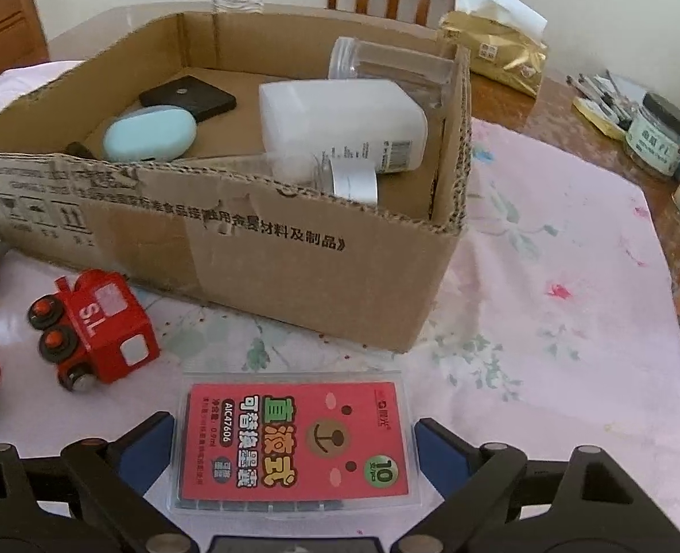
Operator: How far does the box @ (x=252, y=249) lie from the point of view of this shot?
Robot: approx. 155 millimetres
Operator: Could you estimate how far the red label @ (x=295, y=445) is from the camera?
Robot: approx. 123 millimetres
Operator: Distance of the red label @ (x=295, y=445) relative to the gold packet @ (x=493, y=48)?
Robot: approx. 463 millimetres
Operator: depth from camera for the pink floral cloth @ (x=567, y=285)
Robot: approx. 235 millimetres
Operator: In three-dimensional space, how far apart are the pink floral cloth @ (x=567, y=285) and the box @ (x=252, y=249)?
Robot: approx. 190 millimetres
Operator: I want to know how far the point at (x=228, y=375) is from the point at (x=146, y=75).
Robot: approx. 272 millimetres
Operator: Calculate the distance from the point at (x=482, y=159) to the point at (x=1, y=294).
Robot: approx. 339 millimetres
